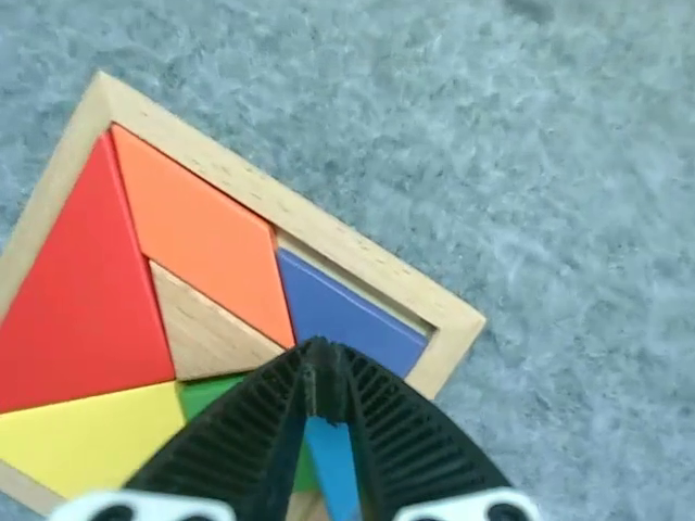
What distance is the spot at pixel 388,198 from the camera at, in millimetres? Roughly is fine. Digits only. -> 136
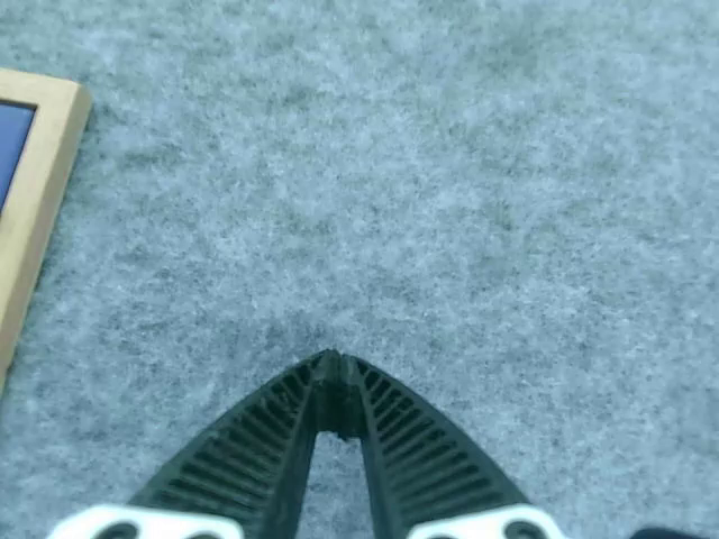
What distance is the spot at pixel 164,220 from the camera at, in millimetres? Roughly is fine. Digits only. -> 148
